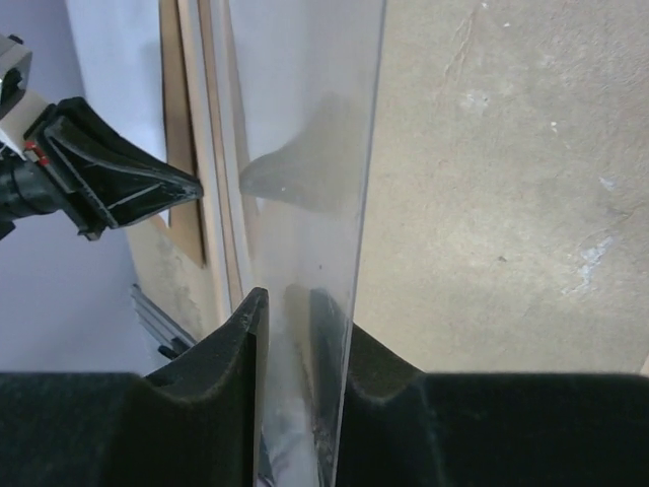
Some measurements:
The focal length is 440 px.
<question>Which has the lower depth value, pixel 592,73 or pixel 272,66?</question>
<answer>pixel 592,73</answer>
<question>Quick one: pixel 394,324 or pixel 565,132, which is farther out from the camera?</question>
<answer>pixel 394,324</answer>
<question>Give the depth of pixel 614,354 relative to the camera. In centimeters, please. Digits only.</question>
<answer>17.6</answer>
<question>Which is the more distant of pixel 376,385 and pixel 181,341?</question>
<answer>pixel 181,341</answer>
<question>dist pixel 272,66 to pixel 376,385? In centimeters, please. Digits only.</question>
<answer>25.2</answer>
